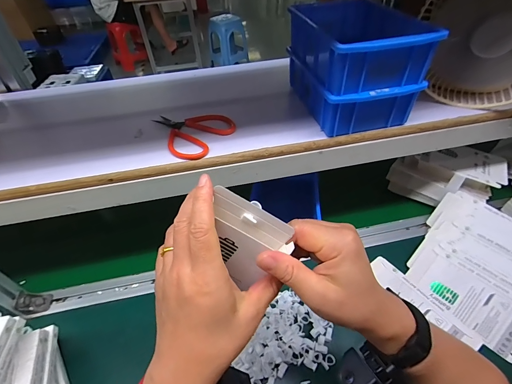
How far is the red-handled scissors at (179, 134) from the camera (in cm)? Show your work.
Edges: (153, 121), (230, 118)
True span parallel to the image plane ≈ 11.1 cm
Span in pixels = sqrt((230 - 153)^2 + (121 - 118)^2) = 77 px
Focal length ≈ 280 px
Depth = focal length * true span / span in pixels = 280 * 11.1 / 77 = 40.4 cm
